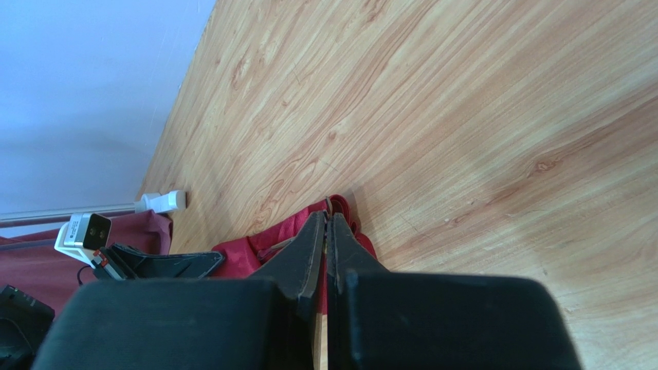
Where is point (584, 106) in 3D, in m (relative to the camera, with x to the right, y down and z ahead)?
(0.120, -0.036, 0.151)

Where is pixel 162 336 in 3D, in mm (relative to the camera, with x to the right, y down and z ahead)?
(-15, 14, 31)

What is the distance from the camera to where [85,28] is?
1.487 feet

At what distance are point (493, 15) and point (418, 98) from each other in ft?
0.200

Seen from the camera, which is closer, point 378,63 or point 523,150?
point 523,150

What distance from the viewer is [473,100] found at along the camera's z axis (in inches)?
7.51

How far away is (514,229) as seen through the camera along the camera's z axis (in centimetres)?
17.2

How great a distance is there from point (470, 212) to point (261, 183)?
23.5 centimetres

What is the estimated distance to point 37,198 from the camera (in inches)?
27.29

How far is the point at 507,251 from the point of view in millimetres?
174

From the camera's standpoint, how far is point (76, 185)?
0.706 m

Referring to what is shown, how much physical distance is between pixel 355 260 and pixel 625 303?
0.426 ft

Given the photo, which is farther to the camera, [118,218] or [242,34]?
[118,218]

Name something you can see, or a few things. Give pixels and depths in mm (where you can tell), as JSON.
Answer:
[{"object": "case", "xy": [239, 251], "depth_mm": 365}, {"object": "utensil", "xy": [328, 204]}]

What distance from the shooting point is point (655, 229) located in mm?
133

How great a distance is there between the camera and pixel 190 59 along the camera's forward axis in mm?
555

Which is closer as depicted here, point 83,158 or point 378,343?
point 378,343

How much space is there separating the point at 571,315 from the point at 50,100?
27.38 inches
